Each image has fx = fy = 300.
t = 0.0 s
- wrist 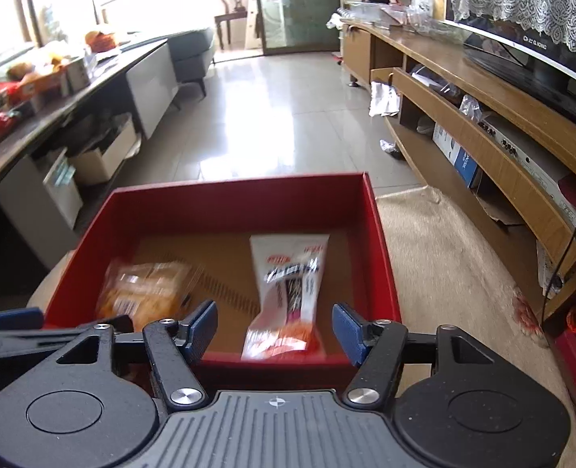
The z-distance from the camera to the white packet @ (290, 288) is 24.0 cm.
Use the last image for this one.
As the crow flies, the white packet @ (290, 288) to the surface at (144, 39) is 167.3 cm.
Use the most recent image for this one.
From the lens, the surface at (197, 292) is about 27.5 cm away.
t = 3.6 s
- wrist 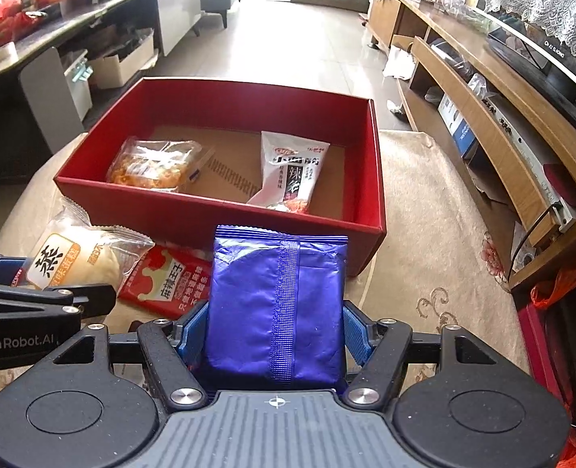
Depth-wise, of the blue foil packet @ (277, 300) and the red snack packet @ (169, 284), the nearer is the blue foil packet.
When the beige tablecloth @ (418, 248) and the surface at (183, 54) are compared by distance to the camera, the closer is the beige tablecloth @ (418, 248).
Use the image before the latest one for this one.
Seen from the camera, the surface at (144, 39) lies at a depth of 123.9 cm.
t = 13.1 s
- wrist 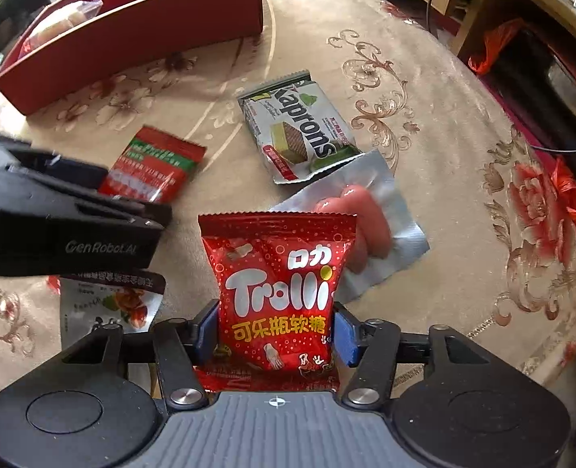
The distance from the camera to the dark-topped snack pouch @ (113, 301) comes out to 15.1 cm.
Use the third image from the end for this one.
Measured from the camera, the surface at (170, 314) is 23.3 cm away.
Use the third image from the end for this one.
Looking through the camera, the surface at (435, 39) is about 76.8 cm away.
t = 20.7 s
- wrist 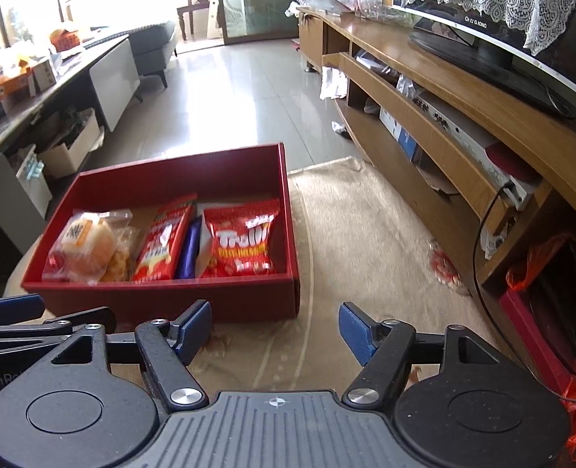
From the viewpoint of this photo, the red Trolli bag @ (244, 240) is 28.1 cm away.
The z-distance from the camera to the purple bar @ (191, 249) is 28.2 cm.
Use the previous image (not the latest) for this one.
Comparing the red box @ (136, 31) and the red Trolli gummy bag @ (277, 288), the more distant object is the red box.
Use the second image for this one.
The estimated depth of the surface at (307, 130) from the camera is 33.6 cm.
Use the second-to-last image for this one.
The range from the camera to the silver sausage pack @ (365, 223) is 16.0 cm.
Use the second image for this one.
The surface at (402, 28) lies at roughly 94.9 cm from the camera.
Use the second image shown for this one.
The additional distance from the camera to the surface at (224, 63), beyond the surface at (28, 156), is 65.2 cm.
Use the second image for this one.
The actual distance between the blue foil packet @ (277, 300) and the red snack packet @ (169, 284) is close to 13.5 cm.
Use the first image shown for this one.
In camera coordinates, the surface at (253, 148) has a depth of 102.5 cm.
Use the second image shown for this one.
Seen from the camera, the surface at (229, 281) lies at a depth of 13.2 cm.
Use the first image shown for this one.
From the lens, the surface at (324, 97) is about 137.1 cm away.
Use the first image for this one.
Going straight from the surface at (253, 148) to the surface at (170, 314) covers 87.4 cm.
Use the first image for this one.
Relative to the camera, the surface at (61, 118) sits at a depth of 46.0 cm.
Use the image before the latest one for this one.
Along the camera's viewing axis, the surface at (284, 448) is 4.2 cm out.
